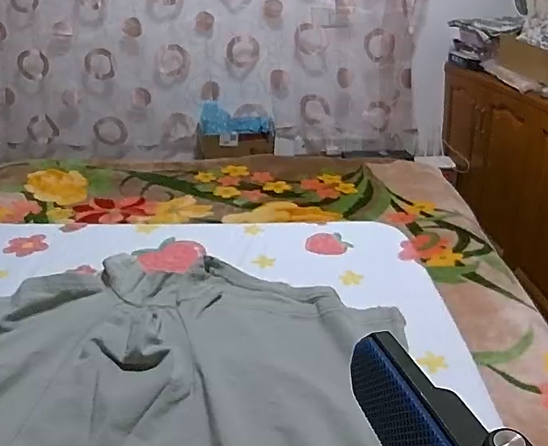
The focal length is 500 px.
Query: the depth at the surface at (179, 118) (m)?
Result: 2.13 m
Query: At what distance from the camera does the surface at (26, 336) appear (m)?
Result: 0.25 m
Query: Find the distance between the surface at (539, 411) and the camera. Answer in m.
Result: 0.55 m
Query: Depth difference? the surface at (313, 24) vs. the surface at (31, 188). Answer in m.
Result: 0.75 m
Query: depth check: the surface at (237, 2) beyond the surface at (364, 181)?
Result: yes
